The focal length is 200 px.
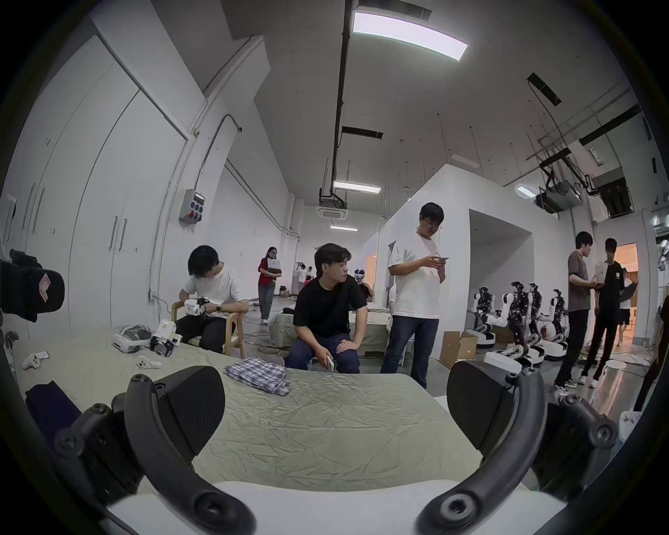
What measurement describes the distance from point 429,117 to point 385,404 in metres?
5.993

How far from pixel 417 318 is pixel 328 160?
684.3cm

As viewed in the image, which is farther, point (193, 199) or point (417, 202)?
point (417, 202)

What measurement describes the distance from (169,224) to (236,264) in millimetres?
3530

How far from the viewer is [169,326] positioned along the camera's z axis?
0.848 m

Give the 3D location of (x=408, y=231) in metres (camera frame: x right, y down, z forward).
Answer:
(1.700, -0.829, 4.283)

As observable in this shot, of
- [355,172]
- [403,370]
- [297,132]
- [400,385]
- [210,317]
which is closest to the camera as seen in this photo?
[400,385]

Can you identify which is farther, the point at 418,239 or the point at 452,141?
the point at 452,141

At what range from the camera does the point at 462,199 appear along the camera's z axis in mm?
2629

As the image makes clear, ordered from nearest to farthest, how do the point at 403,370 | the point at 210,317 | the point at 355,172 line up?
the point at 210,317 < the point at 403,370 < the point at 355,172

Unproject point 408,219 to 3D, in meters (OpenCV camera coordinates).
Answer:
(1.740, -1.139, 4.369)

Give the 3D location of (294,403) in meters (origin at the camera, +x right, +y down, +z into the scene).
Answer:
(-0.161, 0.550, 0.673)

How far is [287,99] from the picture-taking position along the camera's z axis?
381.6cm

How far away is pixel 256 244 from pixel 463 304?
6161 mm

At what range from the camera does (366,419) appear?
1.986 feet

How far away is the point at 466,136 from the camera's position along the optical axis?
4.029 meters

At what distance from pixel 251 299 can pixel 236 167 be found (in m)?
4.292

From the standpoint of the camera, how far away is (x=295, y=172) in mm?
7671

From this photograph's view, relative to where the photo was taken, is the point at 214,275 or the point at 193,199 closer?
the point at 214,275

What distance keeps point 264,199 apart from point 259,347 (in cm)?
550.2

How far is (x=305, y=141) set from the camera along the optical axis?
18.644 feet

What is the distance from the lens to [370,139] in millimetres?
5351

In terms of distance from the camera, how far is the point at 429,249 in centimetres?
145.6
